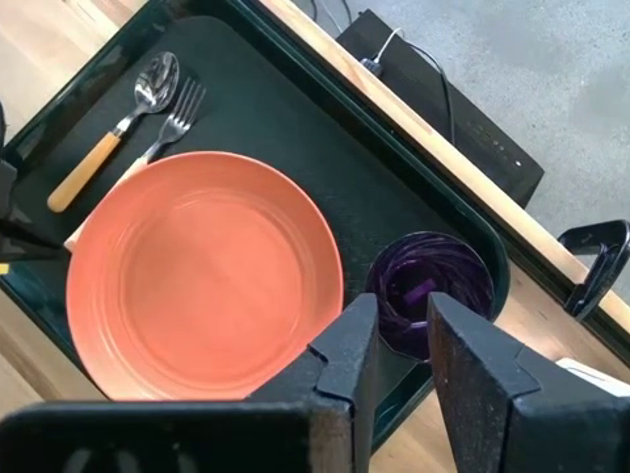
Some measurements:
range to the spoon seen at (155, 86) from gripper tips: 41 centimeters.
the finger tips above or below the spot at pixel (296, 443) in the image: Above.
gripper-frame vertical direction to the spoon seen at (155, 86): Up.
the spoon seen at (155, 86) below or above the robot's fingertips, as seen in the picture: Above.
